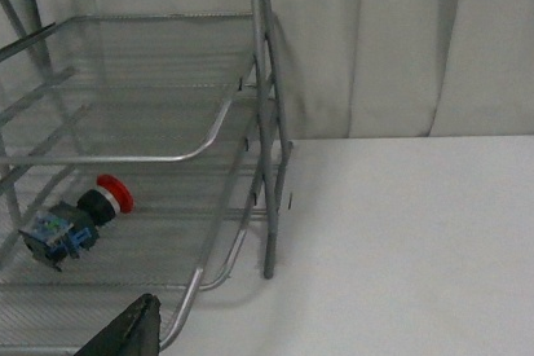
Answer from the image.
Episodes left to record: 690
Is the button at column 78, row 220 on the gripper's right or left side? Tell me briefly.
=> Left.
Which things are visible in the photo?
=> The photo shows a metal mesh rack, a push button with a red cap, a white surface, a pale curtain-like backdrop and part of a dark gripper.
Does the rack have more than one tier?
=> Yes, it does.
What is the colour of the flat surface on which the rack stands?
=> White.
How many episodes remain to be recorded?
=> There are 690 episodes left to record.
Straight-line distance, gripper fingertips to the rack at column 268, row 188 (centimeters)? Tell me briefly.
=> About 40.2 centimetres.
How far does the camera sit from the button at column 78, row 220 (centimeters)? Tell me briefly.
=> Approximately 38.4 centimetres.
